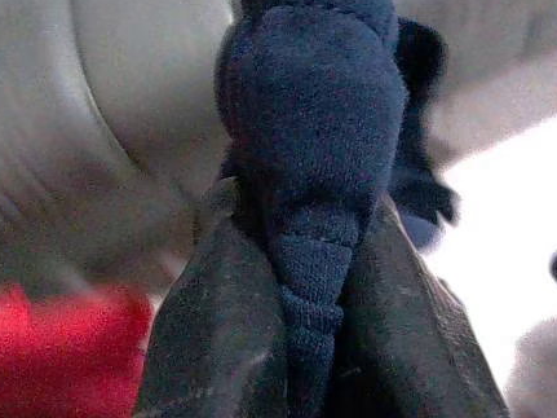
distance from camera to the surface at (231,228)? That's 0.071 m.
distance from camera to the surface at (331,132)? That's 0.063 m.
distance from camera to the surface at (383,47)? That's 0.070 m.
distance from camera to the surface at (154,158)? That's 0.525 m.
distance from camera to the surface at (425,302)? That's 0.064 m.
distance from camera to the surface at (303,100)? That's 0.063 m.
